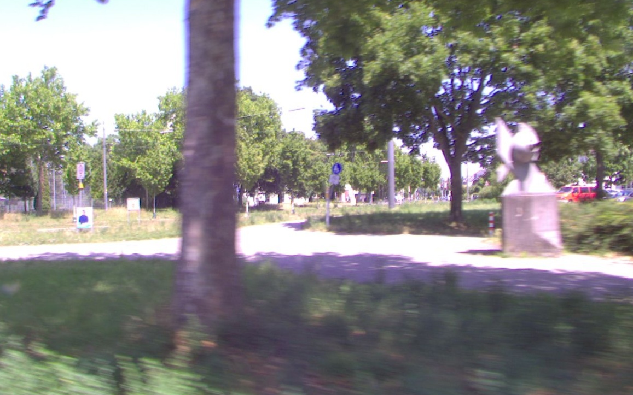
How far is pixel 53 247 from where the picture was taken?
1755 centimetres

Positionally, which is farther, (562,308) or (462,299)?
(462,299)

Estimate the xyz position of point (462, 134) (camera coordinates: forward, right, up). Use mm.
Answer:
(23263, 6134, 2548)

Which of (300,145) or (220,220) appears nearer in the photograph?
(220,220)

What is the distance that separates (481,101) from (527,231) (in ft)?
36.7

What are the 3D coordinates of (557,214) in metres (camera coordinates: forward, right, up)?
(13.30, 5.74, -0.40)

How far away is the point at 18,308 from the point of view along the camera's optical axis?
22.2 ft

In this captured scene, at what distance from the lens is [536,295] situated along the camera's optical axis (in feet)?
24.6

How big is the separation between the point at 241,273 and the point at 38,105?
48.7 metres

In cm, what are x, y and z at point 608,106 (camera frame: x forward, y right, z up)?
(1938, 1006, 303)

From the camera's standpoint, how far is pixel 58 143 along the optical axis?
49197mm

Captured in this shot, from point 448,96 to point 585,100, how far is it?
722cm

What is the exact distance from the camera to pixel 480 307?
689 centimetres

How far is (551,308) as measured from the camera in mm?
6474

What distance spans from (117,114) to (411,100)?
45.2 meters

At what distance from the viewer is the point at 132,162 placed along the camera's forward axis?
56.1 metres

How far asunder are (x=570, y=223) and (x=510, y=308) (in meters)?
9.18

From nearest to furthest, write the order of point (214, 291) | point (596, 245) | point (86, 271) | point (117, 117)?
point (214, 291) < point (86, 271) < point (596, 245) < point (117, 117)

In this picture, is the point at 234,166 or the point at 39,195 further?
the point at 39,195

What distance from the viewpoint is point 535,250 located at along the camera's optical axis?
12925mm

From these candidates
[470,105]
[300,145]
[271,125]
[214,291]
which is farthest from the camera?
[271,125]

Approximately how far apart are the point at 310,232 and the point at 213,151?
18177 mm

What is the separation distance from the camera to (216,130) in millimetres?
4719
